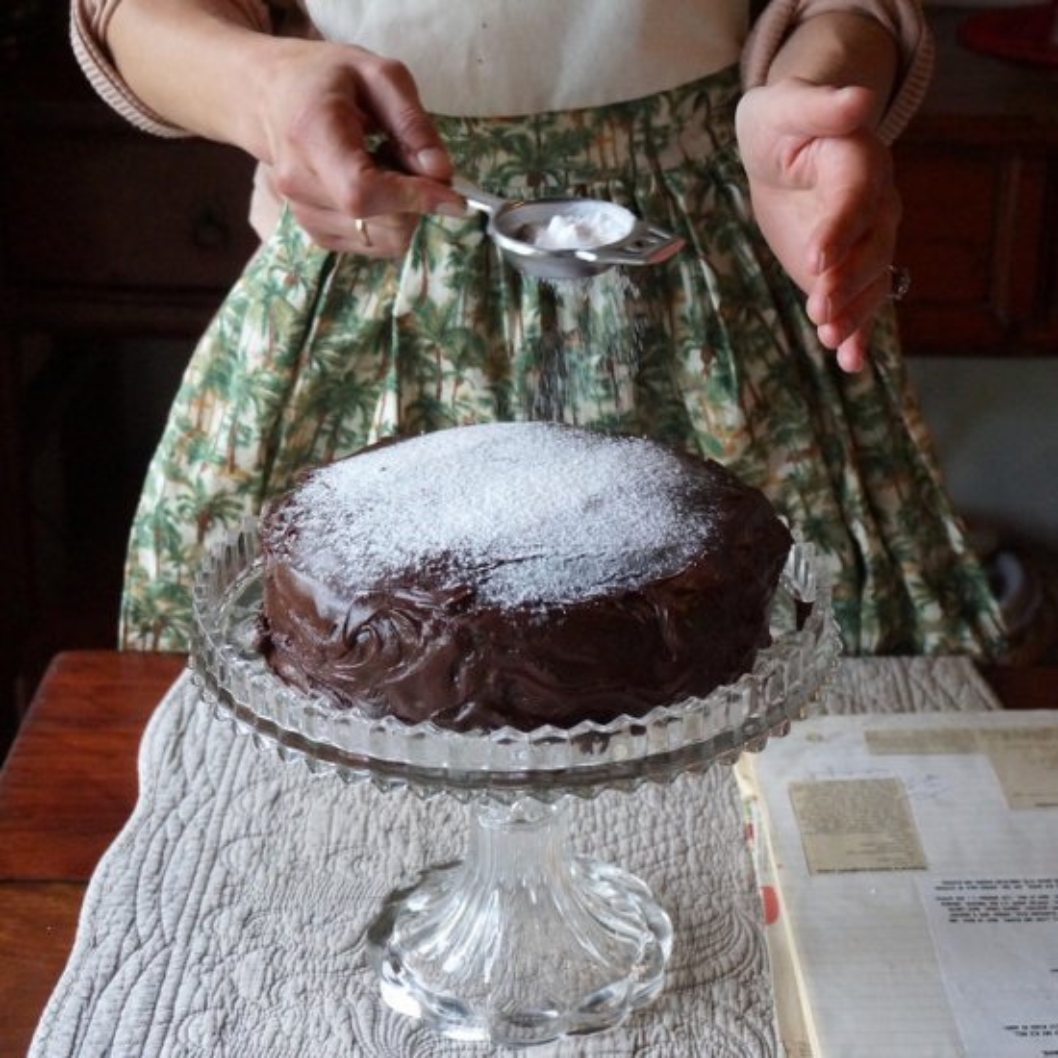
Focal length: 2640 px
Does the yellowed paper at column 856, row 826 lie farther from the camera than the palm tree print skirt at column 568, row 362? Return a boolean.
false

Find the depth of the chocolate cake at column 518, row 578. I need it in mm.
1102 millimetres

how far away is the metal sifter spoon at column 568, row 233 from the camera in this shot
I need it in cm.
130.2 centimetres

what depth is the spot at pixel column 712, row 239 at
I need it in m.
1.491 metres

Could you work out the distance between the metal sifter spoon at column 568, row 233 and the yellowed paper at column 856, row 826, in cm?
32.1 centimetres

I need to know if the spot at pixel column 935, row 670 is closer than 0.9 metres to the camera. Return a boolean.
false

